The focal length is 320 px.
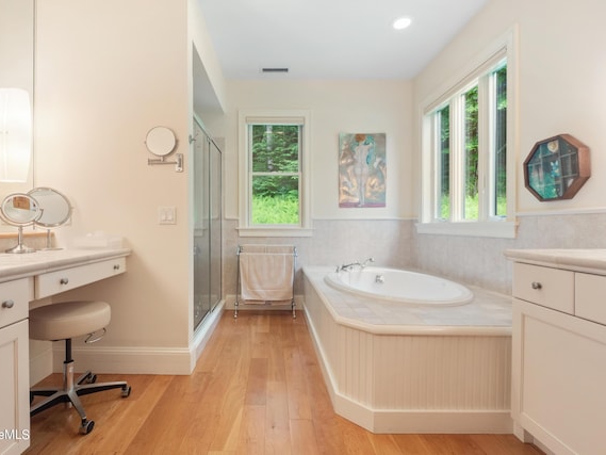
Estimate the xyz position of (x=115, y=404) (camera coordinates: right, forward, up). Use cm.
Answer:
(-101, 166, -95)

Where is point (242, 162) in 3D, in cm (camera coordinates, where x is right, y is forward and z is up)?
(-69, 358, 74)

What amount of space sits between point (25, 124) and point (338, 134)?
2.77 meters

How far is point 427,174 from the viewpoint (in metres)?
3.49

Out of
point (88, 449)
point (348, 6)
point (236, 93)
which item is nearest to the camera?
point (88, 449)

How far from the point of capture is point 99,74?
1.99m

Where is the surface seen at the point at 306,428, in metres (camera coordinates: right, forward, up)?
(0.01, 1.49, -0.94)

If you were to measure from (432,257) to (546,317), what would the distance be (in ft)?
6.77

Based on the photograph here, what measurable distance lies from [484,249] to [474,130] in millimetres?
1042

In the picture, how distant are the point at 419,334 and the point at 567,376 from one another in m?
0.52

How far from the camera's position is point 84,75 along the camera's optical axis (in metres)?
1.99

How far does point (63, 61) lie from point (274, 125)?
81.7 inches

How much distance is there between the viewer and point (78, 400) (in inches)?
59.6

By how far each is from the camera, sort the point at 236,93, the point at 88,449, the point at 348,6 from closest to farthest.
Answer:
the point at 88,449, the point at 348,6, the point at 236,93

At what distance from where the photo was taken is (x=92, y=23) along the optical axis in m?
1.98

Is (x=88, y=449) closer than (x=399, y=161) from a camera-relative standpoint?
Yes

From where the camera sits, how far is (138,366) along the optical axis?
6.61 feet

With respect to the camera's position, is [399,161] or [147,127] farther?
[399,161]

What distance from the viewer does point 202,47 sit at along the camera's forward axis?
2472mm

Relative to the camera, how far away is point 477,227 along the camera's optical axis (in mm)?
2543

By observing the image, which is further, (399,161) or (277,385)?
(399,161)

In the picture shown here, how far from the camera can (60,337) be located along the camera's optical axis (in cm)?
141

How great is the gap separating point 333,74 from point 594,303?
315 centimetres
